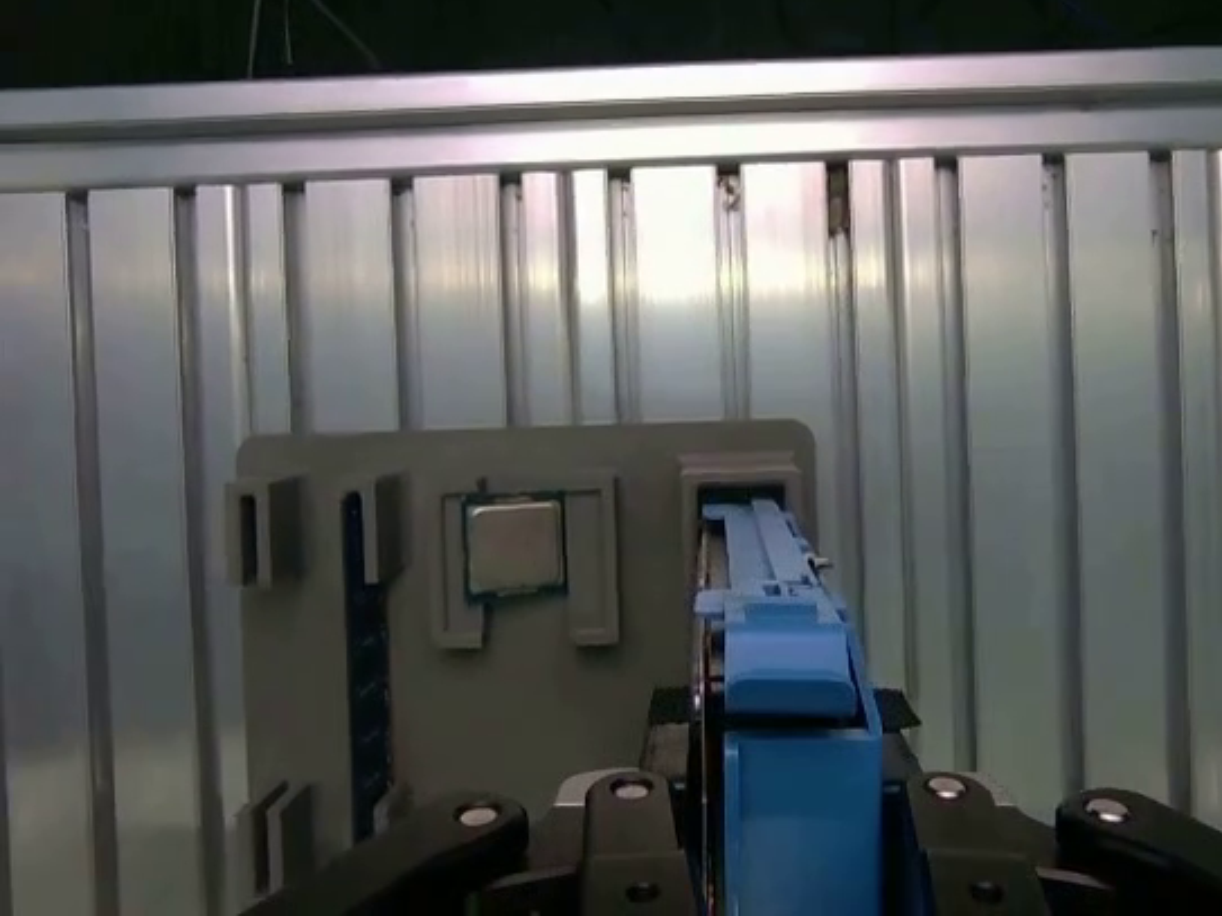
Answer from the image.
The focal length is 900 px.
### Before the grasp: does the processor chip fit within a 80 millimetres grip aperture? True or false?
true

